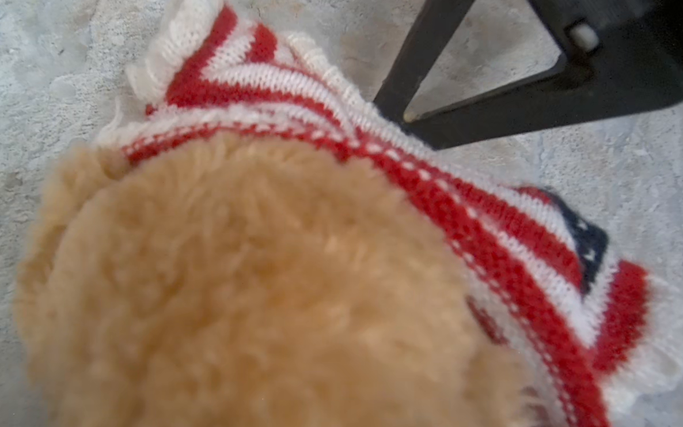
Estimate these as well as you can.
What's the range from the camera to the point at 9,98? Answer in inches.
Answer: 5.0 inches.
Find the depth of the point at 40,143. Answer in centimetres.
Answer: It's about 12.6 centimetres away.
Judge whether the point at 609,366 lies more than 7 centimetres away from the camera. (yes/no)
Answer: Yes
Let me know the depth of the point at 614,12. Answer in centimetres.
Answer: About 10.2 centimetres.
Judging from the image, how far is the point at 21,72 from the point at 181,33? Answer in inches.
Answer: Close to 3.4 inches.
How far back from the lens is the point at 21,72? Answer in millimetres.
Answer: Roughly 132 millimetres.
